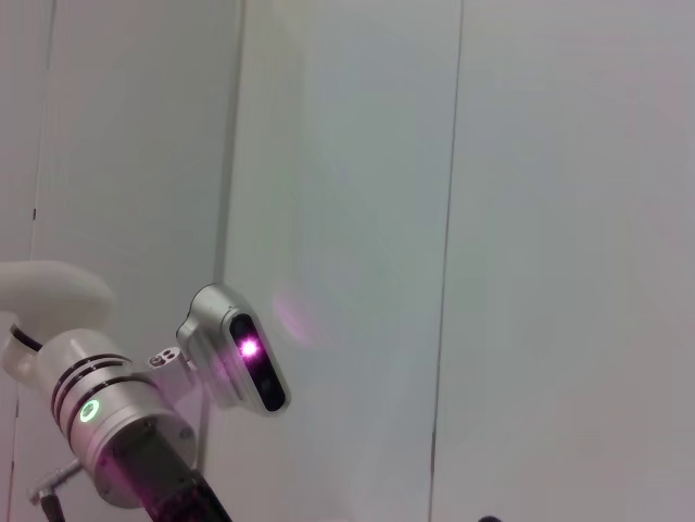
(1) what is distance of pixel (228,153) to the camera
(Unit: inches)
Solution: About 59.7 inches
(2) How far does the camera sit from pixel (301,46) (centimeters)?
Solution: About 114.9 centimeters
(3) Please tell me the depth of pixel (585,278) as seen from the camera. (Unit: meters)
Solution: About 0.587 meters
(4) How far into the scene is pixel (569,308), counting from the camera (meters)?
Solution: About 0.600 meters
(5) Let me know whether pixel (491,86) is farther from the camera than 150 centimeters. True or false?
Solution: False
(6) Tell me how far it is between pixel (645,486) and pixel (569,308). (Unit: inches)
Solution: About 6.2 inches
